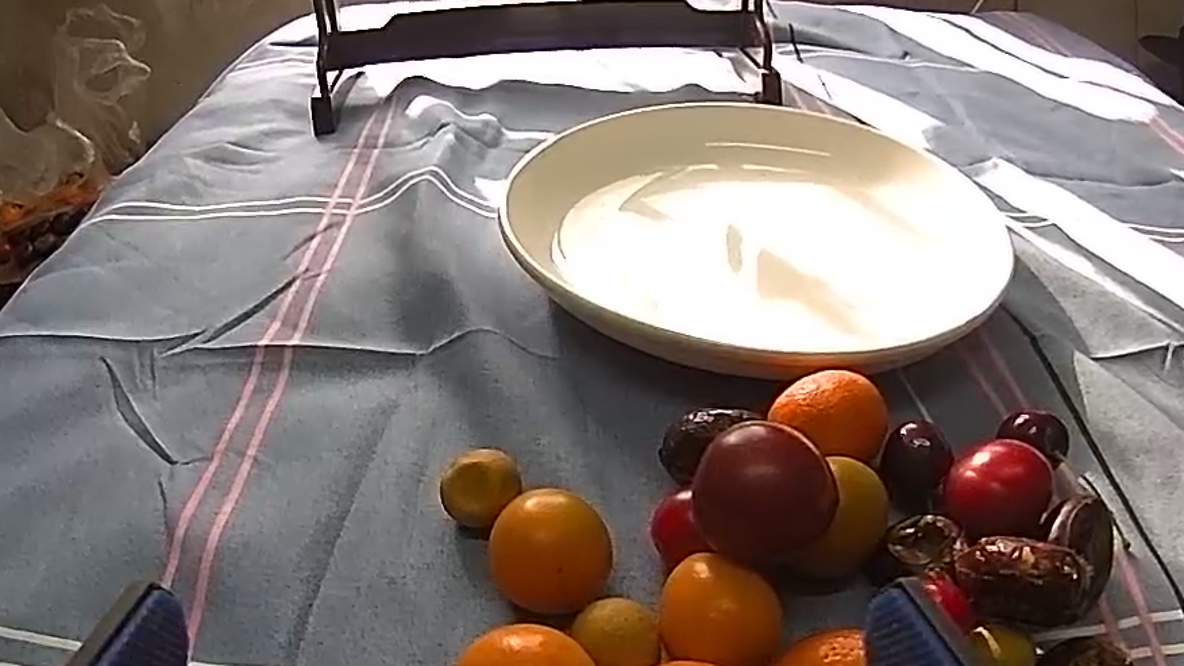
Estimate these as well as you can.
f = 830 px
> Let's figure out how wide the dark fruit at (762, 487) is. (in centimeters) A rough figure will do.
4
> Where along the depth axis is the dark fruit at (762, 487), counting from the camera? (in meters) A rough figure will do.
0.22
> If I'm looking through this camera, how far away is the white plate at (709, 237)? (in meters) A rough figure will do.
0.42
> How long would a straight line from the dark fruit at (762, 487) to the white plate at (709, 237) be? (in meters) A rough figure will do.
0.23
